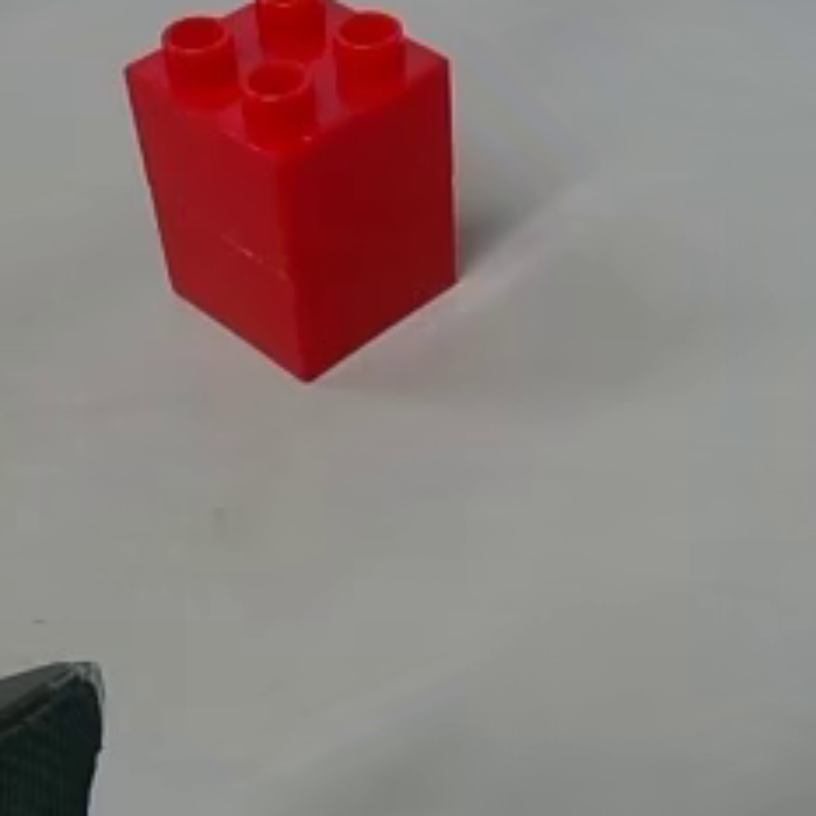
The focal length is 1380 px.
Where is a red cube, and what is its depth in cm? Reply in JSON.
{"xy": [292, 117], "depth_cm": 16.4}
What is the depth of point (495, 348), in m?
0.183
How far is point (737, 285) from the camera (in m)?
0.190
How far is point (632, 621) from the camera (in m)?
0.152
